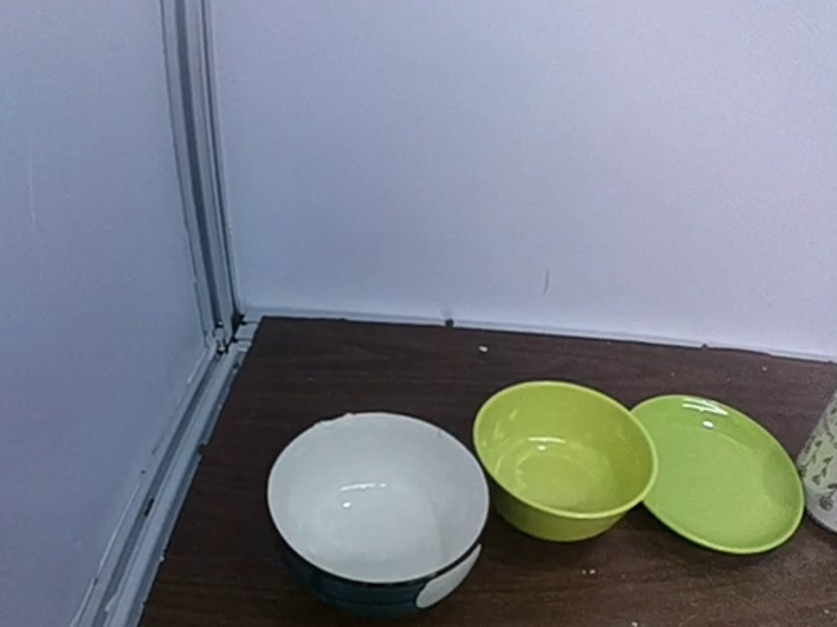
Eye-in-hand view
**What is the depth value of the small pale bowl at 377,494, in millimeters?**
Roughly 319 millimeters.

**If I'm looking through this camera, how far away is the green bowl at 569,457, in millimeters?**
Roughly 358 millimeters.

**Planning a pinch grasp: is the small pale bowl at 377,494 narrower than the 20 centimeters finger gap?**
Yes.

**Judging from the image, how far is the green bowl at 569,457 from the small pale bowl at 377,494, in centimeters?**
Roughly 13.3 centimeters.

